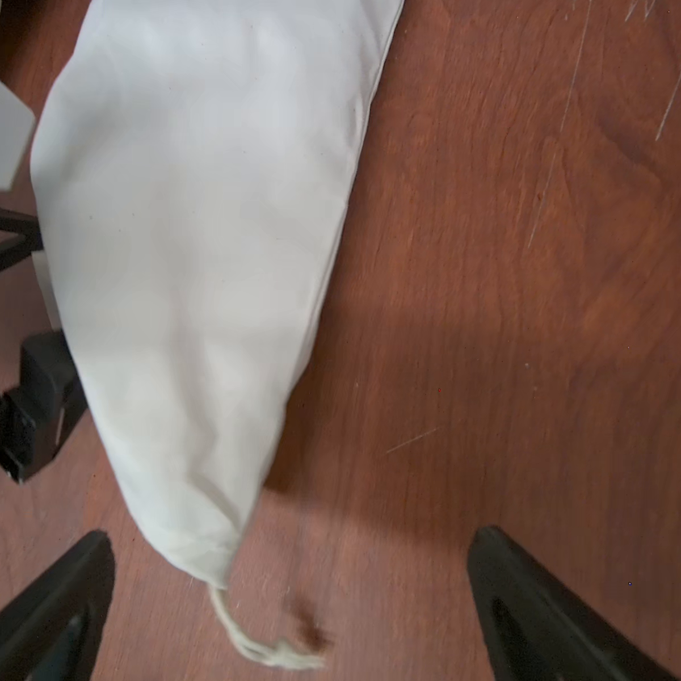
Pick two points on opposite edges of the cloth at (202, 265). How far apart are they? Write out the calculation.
True span ≈ 12.6 cm
Endpoints: (40, 223), (323, 297)
Apparent span = √((323 - 40)² + (297 - 223)²) = 293 px
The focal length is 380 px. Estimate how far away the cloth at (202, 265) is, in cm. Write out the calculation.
Distance from the camera = focal length · true span / apparent span = 380 · 12.6 / 293 = 16.3 cm
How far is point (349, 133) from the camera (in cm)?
18.2
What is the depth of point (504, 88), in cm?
20.0
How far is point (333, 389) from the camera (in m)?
0.192
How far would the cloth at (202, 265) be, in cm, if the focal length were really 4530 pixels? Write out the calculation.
Distance from the camera = focal length · true span / apparent span = 4530 · 12.6 / 293 = 194.8 cm
